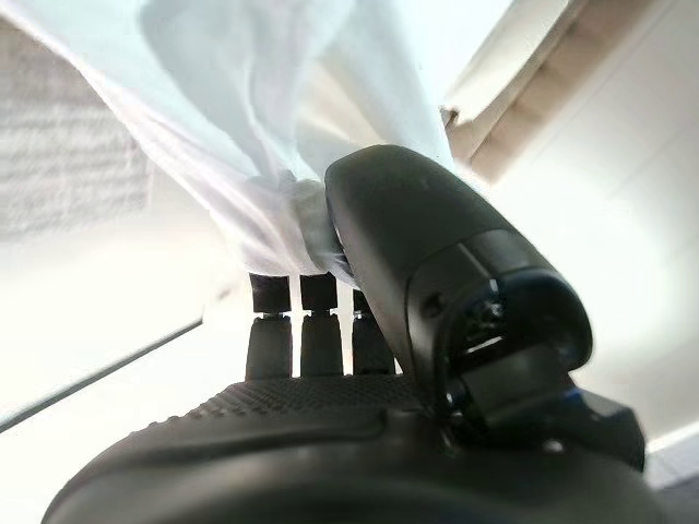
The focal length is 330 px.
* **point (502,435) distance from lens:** 4.7 cm
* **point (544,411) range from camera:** 4.7 cm
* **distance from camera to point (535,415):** 4.7 cm
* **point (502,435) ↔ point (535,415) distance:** 0.5 cm
